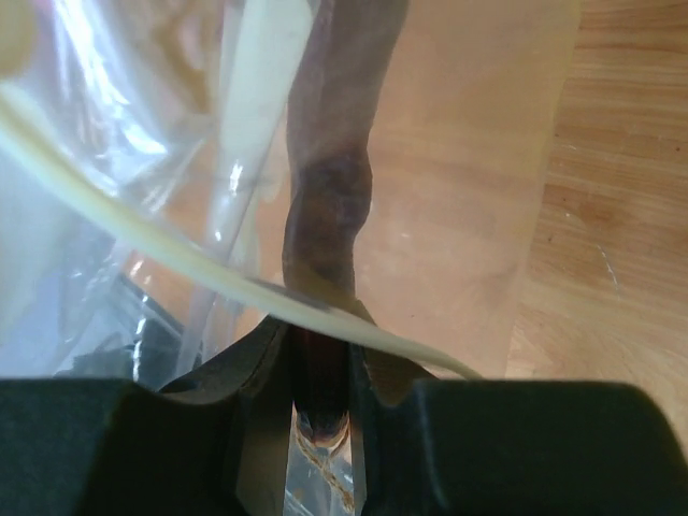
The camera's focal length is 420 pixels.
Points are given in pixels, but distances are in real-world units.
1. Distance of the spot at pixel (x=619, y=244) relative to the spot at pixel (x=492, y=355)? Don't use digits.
four inches
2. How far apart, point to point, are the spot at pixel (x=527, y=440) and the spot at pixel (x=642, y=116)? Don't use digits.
ten inches
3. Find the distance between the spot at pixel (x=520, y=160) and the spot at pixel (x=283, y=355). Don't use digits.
nine inches
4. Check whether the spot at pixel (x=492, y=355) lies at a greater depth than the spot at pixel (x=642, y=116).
yes
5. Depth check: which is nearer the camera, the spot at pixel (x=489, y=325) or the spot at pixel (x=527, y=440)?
the spot at pixel (x=527, y=440)
